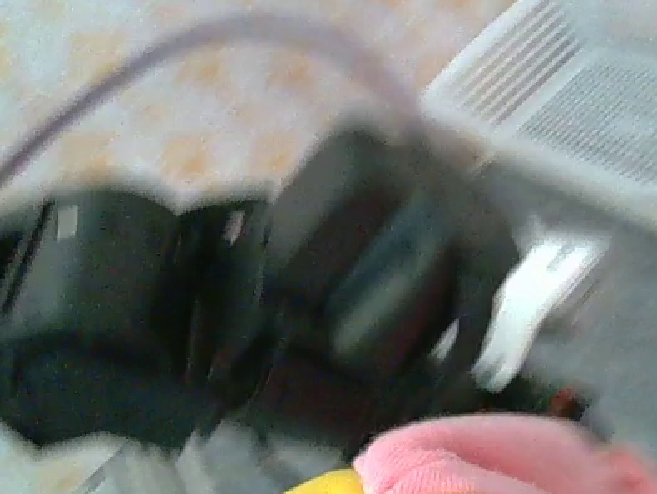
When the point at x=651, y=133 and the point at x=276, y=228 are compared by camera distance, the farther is the point at x=651, y=133.
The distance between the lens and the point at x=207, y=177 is 700 millimetres.
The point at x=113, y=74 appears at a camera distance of 620 millimetres.
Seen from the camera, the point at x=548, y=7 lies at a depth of 749 millimetres.
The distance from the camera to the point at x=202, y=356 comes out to 212 millimetres.
